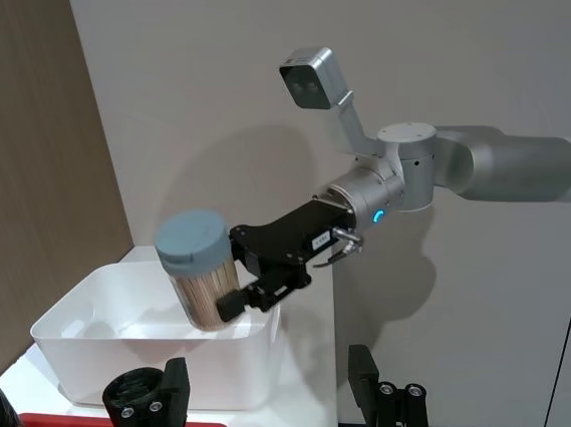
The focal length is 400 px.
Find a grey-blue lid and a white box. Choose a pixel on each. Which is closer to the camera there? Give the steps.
Grey-blue lid: at (191, 241), depth ≈ 26.9 cm
White box: at (121, 321), depth ≈ 64.7 cm
Compare the depths: 26.9 < 64.7
Answer: grey-blue lid
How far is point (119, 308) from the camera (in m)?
0.643
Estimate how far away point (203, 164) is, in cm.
88.1
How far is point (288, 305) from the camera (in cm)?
67.9
